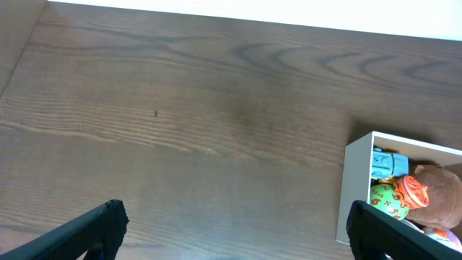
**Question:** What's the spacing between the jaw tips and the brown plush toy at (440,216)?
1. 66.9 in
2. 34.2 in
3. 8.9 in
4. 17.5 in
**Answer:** 4.

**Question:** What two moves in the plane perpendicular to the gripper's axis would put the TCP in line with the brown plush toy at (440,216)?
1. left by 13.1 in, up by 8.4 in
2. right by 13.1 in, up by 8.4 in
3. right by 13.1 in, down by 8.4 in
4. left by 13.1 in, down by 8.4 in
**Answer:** 3.

